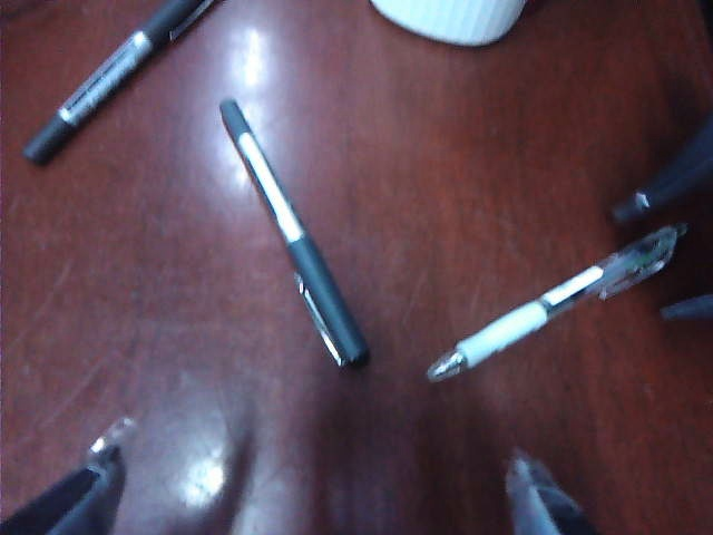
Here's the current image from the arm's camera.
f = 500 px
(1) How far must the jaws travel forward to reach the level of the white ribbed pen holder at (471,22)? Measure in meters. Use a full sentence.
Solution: In the gripper's forward direction, the gap from the tips to the white ribbed pen holder at (471,22) measures 0.22 m.
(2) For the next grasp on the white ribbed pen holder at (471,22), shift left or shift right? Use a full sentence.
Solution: Aligning the TCP with the white ribbed pen holder at (471,22) requires a shift to the right.
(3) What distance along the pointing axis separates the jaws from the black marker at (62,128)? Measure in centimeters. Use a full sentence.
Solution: The axial distance from the jaws to the black marker at (62,128) is 16 cm.
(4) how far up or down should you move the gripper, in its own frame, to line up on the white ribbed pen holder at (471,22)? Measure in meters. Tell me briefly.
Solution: You'd move 0.06 m up.
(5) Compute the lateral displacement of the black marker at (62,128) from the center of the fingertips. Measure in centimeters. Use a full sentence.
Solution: The left/right gap between the gripper fingers and the black marker at (62,128) measures 13 cm left.
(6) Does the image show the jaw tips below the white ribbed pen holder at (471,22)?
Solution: Yes.
